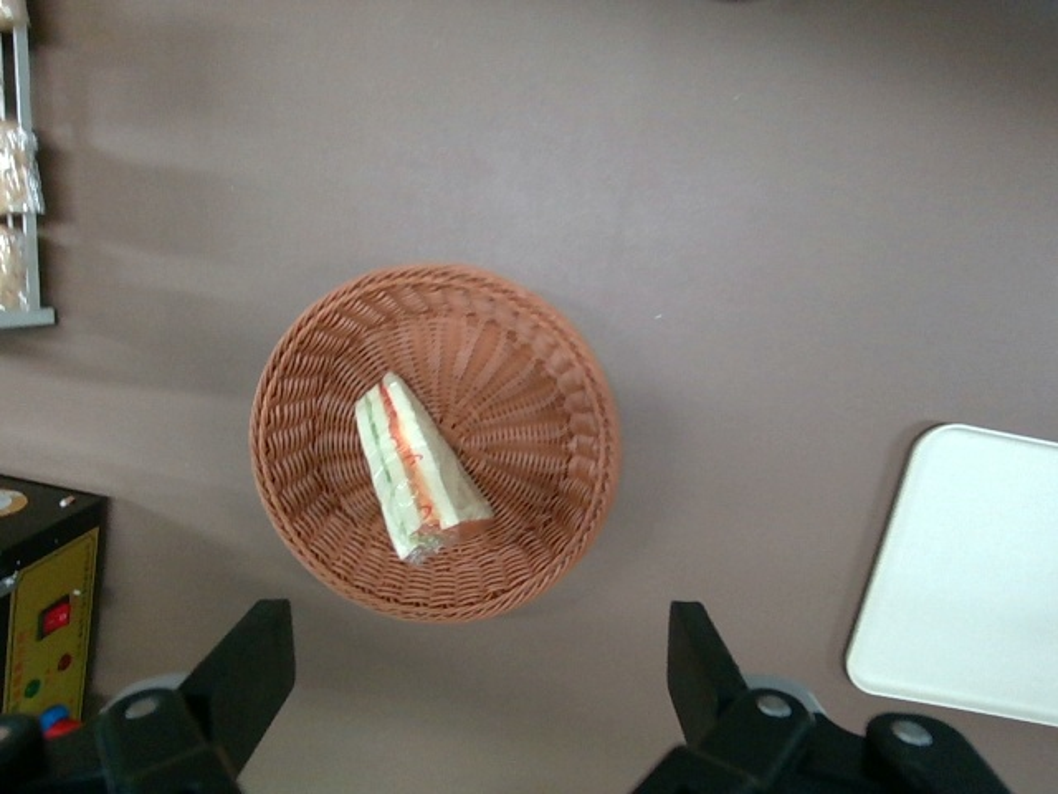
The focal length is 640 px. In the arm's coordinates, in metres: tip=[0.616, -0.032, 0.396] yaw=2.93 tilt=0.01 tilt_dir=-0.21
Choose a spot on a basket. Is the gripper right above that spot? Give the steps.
Basket: pixel (501, 371)
Where the gripper would land: (522, 393)
Offset right in the image ≈ -0.017 m
Offset up in the image ≈ 0.019 m
Image right, in the arm's axes = (cos(yaw), sin(yaw)) = (cos(2.93), sin(2.93)) = (-0.978, 0.210)
Image up, in the arm's axes = (-sin(yaw), cos(yaw)) = (-0.210, -0.978)
Move = offset right · image right + offset up · image up = -0.017 · (-0.978, 0.210) + 0.019 · (-0.210, -0.978) = (0.013, -0.022) m
Goal = tip + move = (0.616, -0.032) + (0.013, -0.022) = (0.629, -0.054) m
Distance to move = √(0.013² + (-0.022)²) = 0.026 m
Lined up (within 0.02 m)? 0.026 ≥ 0.02, so no
